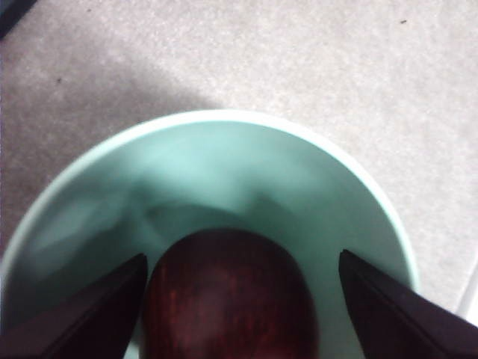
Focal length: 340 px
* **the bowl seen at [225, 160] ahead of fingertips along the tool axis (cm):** 2.2
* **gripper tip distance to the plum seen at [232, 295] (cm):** 3.1
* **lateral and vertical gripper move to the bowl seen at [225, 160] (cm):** 0.9 to the left, then 3.2 up
